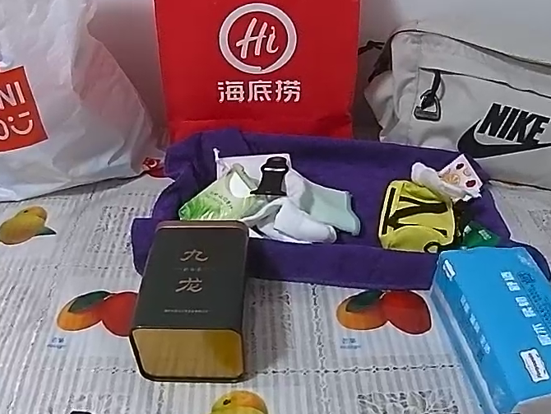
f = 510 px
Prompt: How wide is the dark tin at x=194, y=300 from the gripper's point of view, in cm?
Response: It's about 7.8 cm across.

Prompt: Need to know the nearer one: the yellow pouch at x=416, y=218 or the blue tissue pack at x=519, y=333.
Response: the blue tissue pack

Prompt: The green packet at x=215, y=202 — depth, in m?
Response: Roughly 0.472 m.

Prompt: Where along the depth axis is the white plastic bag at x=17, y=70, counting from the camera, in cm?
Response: Roughly 41.0 cm.

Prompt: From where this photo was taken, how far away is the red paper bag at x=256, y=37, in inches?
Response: 20.1 in, roughly.

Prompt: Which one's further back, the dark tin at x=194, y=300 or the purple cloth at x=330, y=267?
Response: The purple cloth is further.

